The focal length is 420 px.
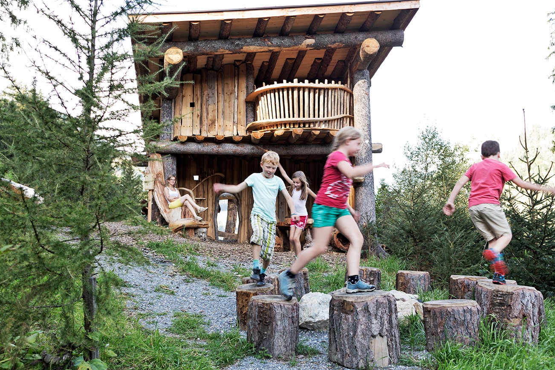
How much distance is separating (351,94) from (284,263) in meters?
4.71

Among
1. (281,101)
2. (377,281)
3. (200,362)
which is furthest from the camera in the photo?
(281,101)

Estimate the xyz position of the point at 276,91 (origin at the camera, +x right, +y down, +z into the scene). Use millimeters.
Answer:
(-37, -2230, 9946)

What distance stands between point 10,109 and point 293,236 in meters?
5.01

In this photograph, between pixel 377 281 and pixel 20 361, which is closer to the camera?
pixel 20 361

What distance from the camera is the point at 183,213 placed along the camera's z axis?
427 inches

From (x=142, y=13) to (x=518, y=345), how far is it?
4045 millimetres

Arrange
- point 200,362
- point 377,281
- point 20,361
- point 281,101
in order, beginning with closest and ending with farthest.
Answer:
point 20,361, point 200,362, point 377,281, point 281,101

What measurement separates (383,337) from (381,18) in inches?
321

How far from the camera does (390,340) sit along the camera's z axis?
3519 mm

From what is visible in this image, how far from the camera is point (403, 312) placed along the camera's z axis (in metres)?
4.51

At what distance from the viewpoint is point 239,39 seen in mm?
9802

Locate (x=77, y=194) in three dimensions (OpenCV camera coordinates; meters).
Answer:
(-1.35, 0.07, 2.82)

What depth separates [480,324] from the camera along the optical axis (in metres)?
3.82

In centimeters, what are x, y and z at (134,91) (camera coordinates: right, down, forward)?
(-101, -66, 294)

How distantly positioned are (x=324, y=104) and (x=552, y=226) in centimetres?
557

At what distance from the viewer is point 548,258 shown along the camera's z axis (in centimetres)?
543

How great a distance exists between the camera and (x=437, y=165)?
71.3 ft

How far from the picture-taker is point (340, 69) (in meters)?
11.8

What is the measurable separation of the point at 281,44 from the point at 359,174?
7096mm

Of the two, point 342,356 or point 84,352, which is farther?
point 342,356

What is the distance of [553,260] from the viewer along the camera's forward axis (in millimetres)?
5410

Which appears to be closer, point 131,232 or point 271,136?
point 131,232
